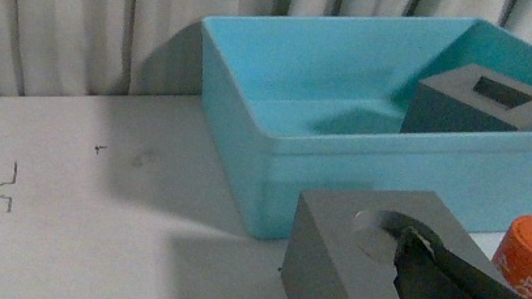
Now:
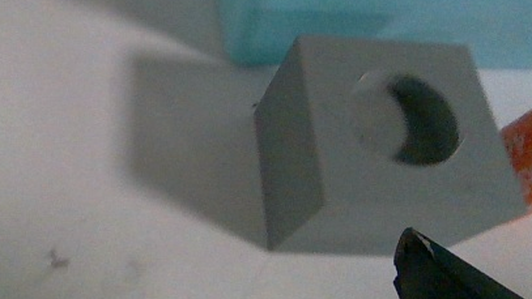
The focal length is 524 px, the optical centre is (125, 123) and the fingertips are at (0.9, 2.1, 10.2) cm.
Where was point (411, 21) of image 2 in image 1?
[389, 184]
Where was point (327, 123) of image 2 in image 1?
[338, 246]
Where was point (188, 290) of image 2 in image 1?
out of view
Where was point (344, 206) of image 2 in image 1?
out of view
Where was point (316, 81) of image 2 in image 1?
[323, 219]
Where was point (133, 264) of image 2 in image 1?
out of view
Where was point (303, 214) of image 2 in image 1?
out of view
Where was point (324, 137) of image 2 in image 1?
[338, 255]
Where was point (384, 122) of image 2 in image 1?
[386, 251]
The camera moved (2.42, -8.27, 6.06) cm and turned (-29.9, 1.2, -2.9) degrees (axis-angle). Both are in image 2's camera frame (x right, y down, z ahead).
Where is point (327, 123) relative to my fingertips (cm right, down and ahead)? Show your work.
Match in image 1: (338, 246)
Lens distortion: small
With the camera's turn undone = (338, 246) rotated by (29.9, -1.2, 2.9) degrees = (328, -23)
Disparity in y = -23 − 123 = -146 px
Pixels from centre = -23 − 123 = -146 px
Depth = (focal length × move down − pixels from centre × move ahead) / disparity = (524 × (-8.27) − (-146) × 6.06) / (-146) = (-4333.48 − (-884.76)) / (-146) = -3448.72 / (-146) = 23.6 cm
Right of the camera = (x − centre x) × depth / focal length = (327 − 125) × 23.6 / 524 = 9.1 cm
Down from the camera = (y − centre y) × depth / focal length = (123 − 123) × 23.6 / 524 = 0.0 cm
From the fingertips = (right, down, depth) − fingertips = (9.1, 0.0, 23.6) − (0.9, 2.1, 10.2) = (8.2, -2.1, 13.4) cm
Is that point where the fingertips would close? no
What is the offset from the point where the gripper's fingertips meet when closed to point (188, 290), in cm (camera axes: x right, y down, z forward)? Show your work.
Match in image 1: out of view, so can't triangulate
Estimated depth ≈ 27.7 cm
Right of the camera = (x − centre x) × depth / focal length = (188 − 125) × 27.7 / 524 = 3.3 cm
Down from the camera = (y − centre y) × depth / focal length = (290 − 123) × 27.7 / 524 = 8.8 cm
From the fingertips = (right, down, depth) − fingertips = (3.3, 8.8, 27.7) − (0.9, 2.1, 10.2) = (2.4, 6.7, 17.5) cm
Is that point where the fingertips would close? no
